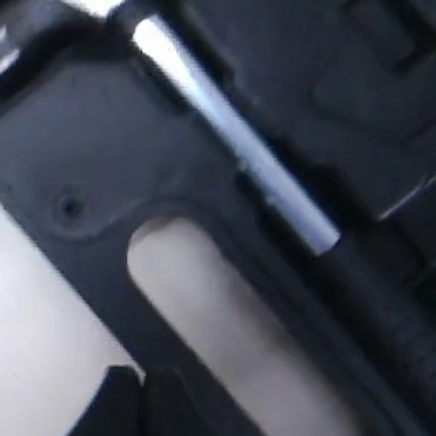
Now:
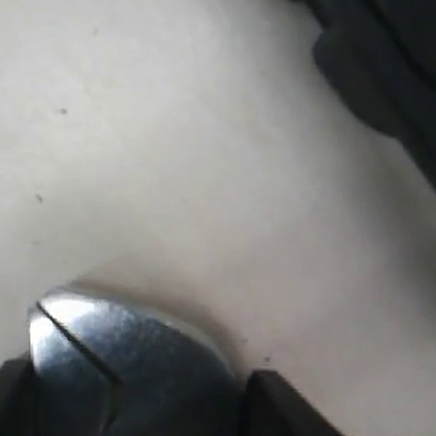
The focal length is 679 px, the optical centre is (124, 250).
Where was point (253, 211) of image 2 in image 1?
out of view
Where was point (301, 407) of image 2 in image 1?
on the gripper
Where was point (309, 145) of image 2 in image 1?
[4, 281]
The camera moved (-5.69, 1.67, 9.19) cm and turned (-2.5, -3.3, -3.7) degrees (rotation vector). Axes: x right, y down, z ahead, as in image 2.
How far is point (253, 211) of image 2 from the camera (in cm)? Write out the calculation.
Match in image 1: out of view, so can't triangulate
Depth ≈ 11.9 cm
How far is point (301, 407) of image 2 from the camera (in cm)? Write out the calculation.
Match in image 1: it moves with the camera, so can't triangulate
Depth ≈ 10.0 cm
